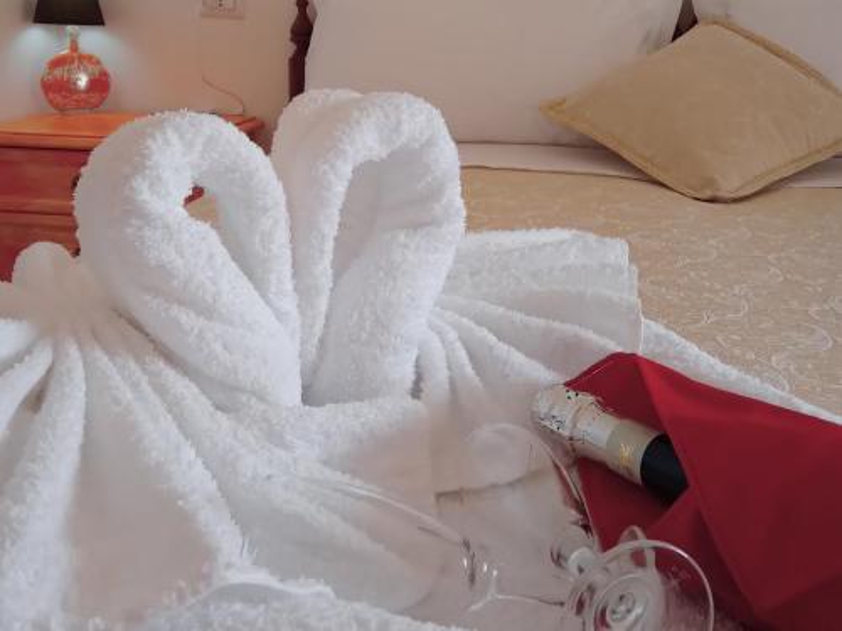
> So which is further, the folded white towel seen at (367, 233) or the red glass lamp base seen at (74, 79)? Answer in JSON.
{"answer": "red glass lamp base"}
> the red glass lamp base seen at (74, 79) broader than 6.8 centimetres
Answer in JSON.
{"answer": true}
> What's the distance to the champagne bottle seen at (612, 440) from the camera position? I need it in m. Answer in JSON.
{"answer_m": 0.948}
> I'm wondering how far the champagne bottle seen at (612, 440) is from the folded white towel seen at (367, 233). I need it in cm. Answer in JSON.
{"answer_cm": 27.6}
